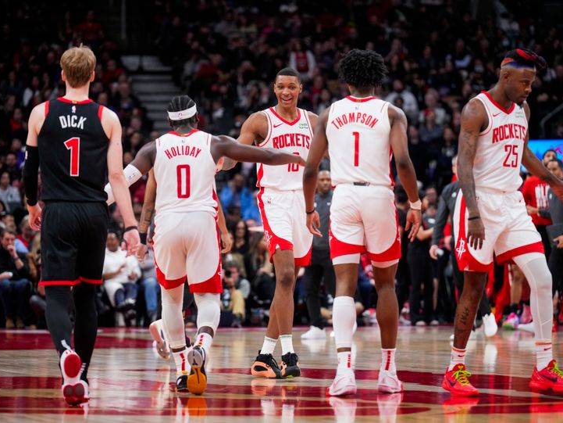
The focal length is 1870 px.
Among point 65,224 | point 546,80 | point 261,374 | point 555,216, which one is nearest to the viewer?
point 65,224

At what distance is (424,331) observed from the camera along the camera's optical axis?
2565 centimetres

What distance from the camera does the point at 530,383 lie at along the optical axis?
12519mm

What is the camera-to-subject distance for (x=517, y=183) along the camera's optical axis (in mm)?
12475

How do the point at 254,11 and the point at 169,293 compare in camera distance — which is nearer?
the point at 169,293

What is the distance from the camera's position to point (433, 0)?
48.6 metres

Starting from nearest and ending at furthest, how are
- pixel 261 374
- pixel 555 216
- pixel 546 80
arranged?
1. pixel 261 374
2. pixel 555 216
3. pixel 546 80

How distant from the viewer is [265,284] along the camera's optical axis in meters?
29.2

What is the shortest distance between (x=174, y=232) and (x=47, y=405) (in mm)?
1981

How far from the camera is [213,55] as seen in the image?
4086cm

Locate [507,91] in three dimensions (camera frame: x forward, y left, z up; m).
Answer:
(12.43, -1.50, 0.79)

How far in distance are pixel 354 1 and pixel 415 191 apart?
36132mm

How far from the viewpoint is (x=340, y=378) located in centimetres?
1144

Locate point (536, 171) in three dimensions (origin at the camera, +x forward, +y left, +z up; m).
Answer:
(13.13, -1.78, 0.28)

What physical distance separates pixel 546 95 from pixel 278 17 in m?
9.33

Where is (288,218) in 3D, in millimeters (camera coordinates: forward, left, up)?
(14593, -55, -55)

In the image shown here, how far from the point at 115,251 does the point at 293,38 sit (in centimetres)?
1585

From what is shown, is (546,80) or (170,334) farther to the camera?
(546,80)

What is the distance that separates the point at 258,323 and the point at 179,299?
55.3 feet

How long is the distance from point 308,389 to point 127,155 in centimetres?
1940

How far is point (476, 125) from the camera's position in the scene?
12254 millimetres

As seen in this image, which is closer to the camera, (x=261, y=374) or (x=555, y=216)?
(x=261, y=374)

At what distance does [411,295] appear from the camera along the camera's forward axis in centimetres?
2876
